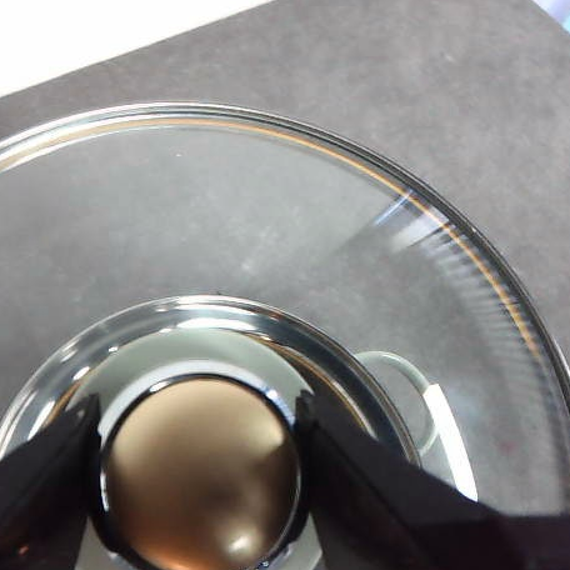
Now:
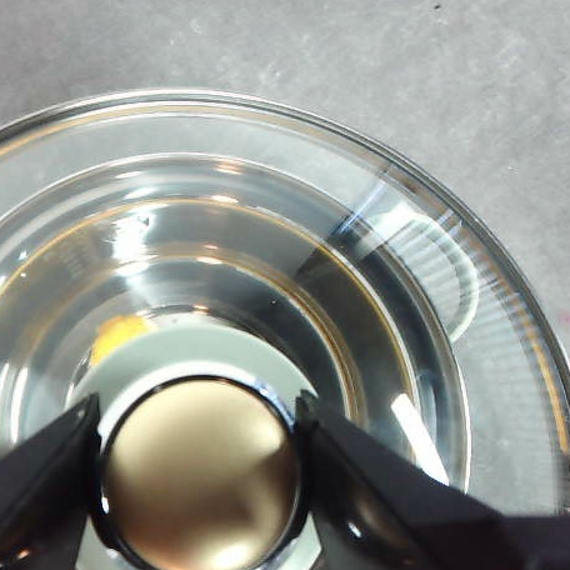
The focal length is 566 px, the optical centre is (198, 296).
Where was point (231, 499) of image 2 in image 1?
moved
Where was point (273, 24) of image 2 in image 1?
[271, 197]
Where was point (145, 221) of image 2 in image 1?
hidden
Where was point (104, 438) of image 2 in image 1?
moved
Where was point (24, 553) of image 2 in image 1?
on the gripper
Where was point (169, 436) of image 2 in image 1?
moved
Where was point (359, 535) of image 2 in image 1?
on the gripper
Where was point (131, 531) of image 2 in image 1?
moved
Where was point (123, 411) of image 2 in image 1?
moved
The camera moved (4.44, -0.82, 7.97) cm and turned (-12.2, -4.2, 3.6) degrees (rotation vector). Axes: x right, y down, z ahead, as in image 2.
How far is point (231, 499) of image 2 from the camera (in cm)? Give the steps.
In image 1: it moved, so can't triangulate
Depth ≈ 10.4 cm
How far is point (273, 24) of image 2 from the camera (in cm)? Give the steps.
In image 1: (271, 197)
Lens distortion: small
Without the rotation = (271, 197) rotated by (12.2, 4.2, -3.6) degrees = (309, 58)
Shift in x = 309 - 273 = 36 px
Pixels from centre = 309 - 198 = 111 px
Depth = (focal length * move right - pixels from centre * move ahead) / shift = (566 * 4.44 - 111 * 7.97) / 36 = (2513.04 - 884.67) / 36 = 1628.37 / 36 = 45.2 cm
